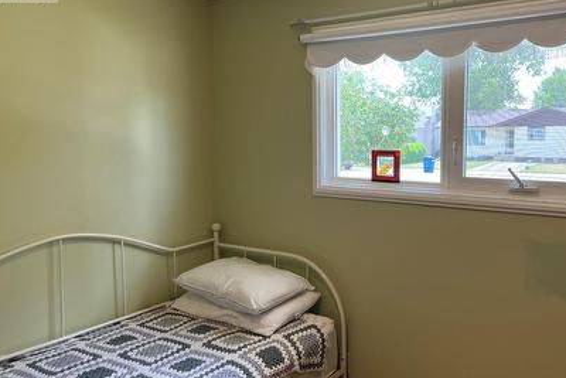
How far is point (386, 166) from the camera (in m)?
2.486
